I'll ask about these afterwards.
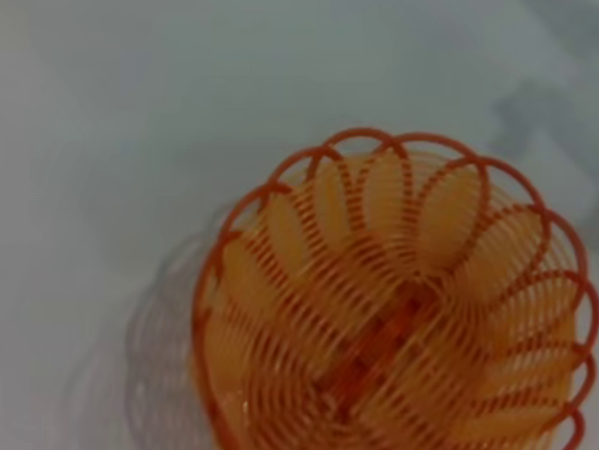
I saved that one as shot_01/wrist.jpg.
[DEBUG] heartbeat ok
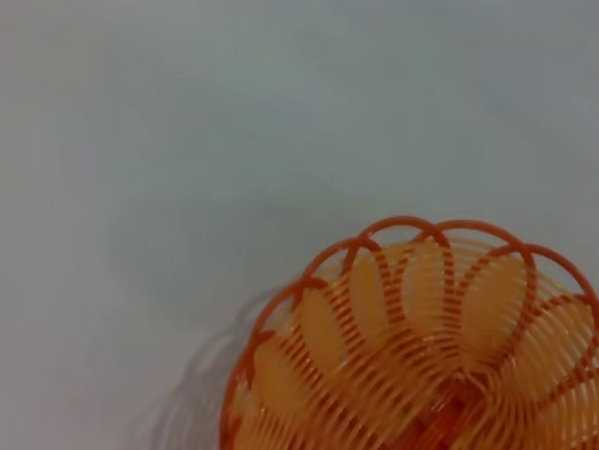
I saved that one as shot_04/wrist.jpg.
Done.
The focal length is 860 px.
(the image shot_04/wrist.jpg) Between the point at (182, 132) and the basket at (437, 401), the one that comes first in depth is the basket at (437, 401).
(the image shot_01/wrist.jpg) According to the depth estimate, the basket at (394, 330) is 0.324 metres from the camera.
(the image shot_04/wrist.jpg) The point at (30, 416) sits 0.282 metres from the camera.
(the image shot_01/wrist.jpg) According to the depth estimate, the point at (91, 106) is 0.358 metres from the camera.
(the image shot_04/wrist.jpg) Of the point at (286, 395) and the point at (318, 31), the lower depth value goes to the point at (286, 395).
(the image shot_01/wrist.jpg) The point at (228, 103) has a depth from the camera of 0.386 metres.
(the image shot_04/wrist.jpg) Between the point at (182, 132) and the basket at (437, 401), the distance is 0.160 metres.
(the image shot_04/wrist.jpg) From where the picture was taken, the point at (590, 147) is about 0.470 metres away.
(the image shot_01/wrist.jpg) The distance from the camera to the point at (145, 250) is 0.328 metres.
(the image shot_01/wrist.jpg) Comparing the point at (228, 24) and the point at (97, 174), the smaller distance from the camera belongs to the point at (97, 174).
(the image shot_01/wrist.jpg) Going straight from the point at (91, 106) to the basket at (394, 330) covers 0.155 metres.
